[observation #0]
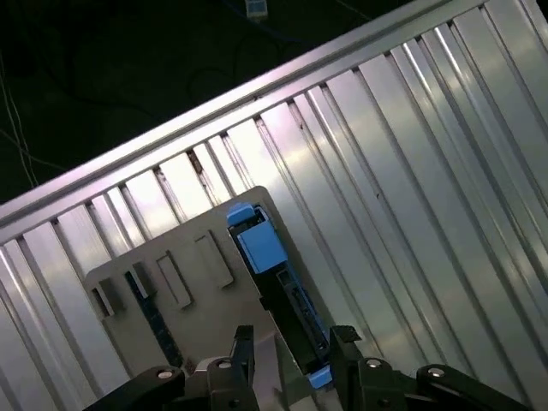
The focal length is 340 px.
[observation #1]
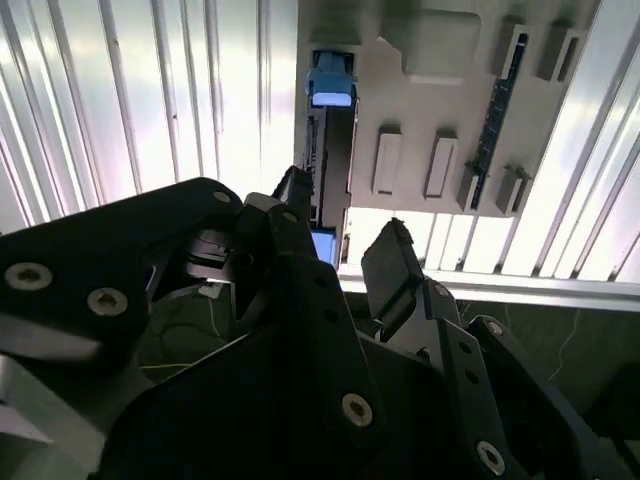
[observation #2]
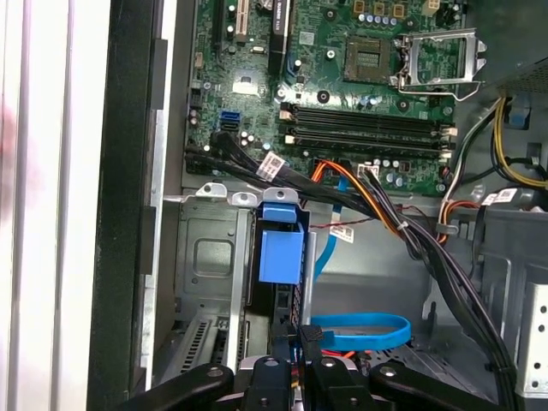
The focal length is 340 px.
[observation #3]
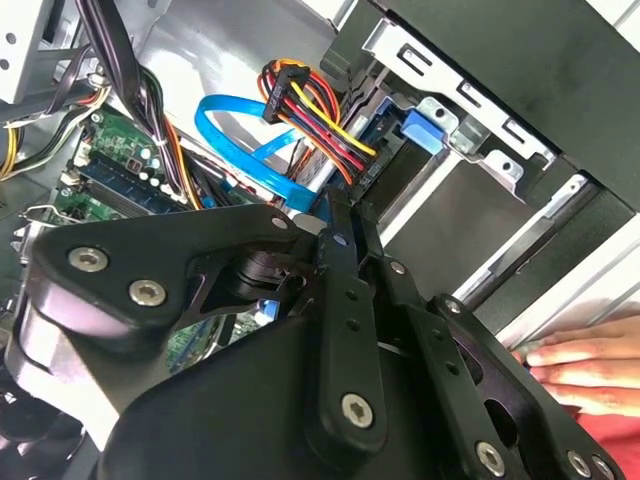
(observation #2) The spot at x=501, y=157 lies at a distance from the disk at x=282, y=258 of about 24 cm.
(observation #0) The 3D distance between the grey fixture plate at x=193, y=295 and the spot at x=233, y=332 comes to 6 cm.
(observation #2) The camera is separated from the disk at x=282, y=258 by 17 cm.
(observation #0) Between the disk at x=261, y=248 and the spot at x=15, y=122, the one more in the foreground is the disk at x=261, y=248.
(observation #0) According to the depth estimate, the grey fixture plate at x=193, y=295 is 35 cm from the camera.
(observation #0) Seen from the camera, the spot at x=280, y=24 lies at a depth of 121 cm.
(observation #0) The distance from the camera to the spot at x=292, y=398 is 35 cm.
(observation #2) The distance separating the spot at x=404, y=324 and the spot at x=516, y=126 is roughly 27 cm.
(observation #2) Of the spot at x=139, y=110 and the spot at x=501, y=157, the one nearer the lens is the spot at x=139, y=110.
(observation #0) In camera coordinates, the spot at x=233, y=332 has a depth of 35 cm.
